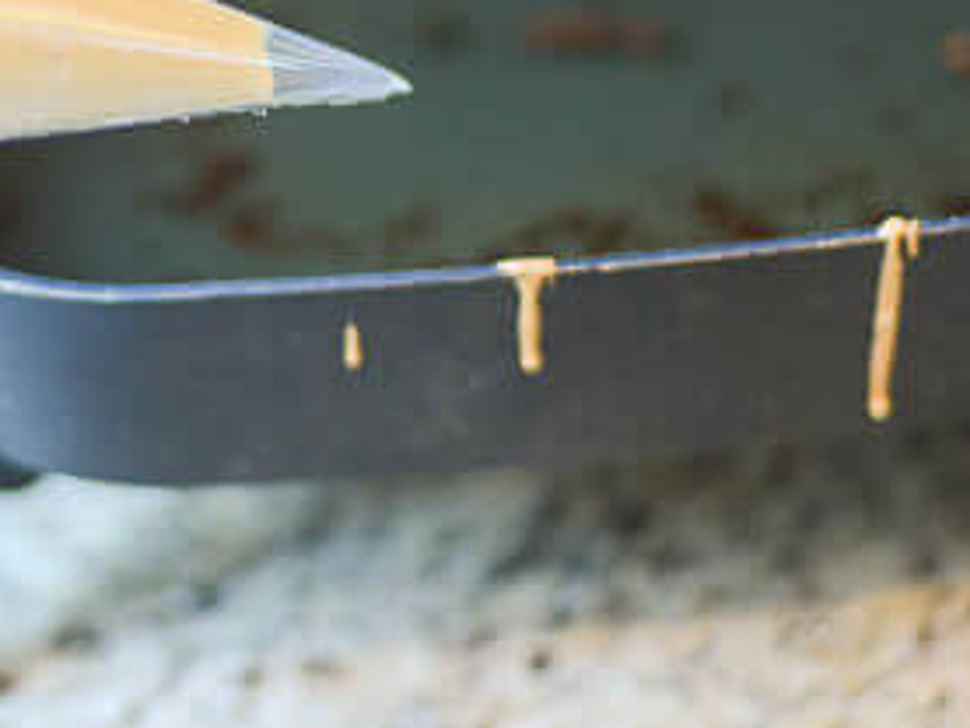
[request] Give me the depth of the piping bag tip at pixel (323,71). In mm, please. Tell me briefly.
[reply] I'd estimate 466 mm.
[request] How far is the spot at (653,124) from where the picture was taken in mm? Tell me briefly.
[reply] Close to 547 mm.
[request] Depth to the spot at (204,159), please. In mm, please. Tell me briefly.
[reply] 541 mm or so.
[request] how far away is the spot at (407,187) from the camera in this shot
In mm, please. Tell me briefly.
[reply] Around 533 mm.
